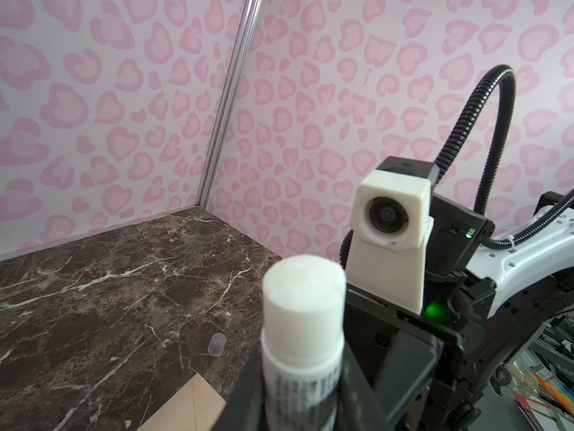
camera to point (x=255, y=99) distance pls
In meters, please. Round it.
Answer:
0.77
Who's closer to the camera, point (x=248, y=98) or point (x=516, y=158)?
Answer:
point (x=516, y=158)
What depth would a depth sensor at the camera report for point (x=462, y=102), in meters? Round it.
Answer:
0.58
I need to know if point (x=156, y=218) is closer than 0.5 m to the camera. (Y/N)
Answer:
N
